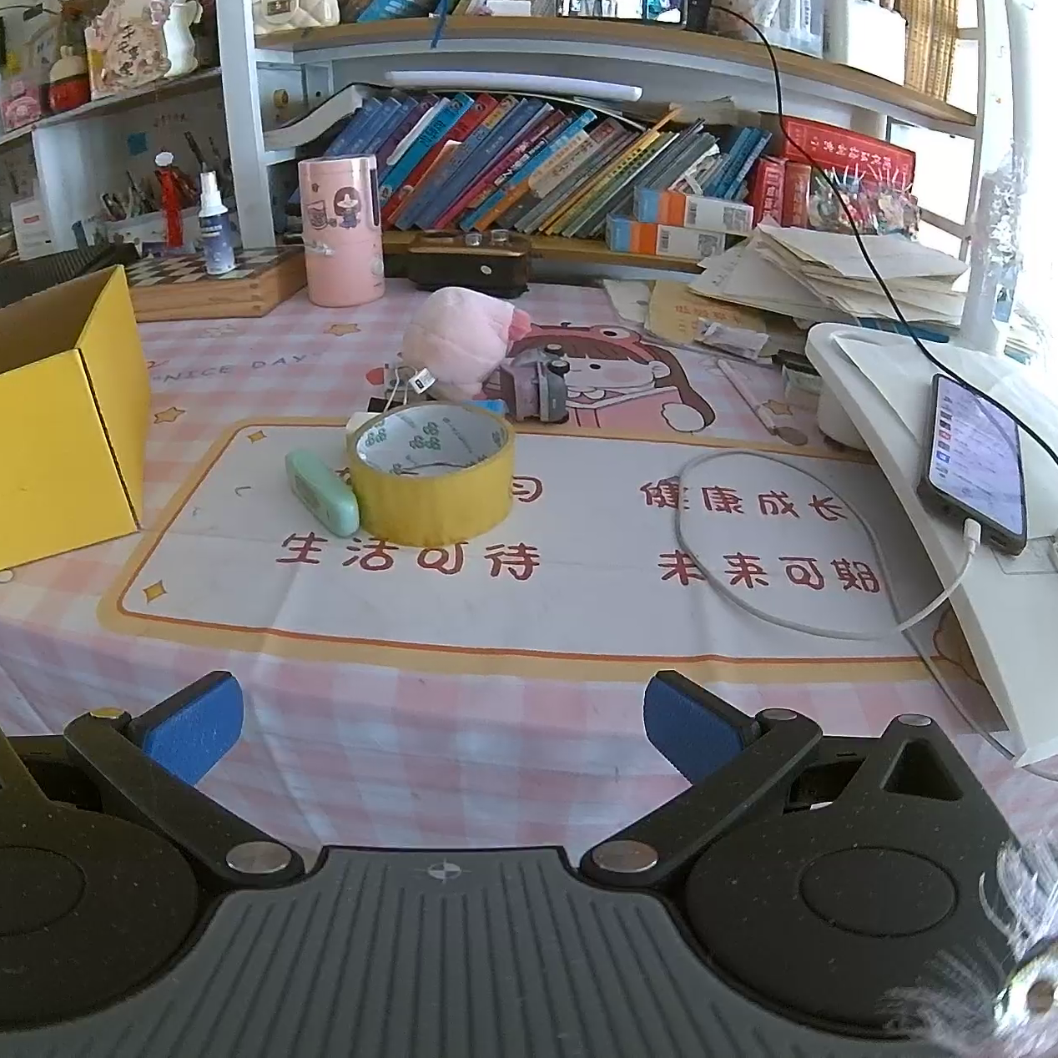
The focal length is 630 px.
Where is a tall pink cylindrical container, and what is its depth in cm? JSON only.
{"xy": [343, 229], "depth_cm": 58.6}
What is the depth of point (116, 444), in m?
0.317
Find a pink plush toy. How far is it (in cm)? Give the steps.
Pixel: (458, 340)
Edge pixels: (419, 306), (497, 367)
Size in the image = √((497 - 419)² + (367 - 306)²) = 99 px
Actual size ≈ 6.8 cm
Depth = focal length × actual size / size in the image = 630 × 6.8 / 99 = 43.3 cm
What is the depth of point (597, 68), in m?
0.656
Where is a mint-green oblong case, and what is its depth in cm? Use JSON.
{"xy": [320, 491], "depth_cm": 33.0}
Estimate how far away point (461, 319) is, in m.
0.394
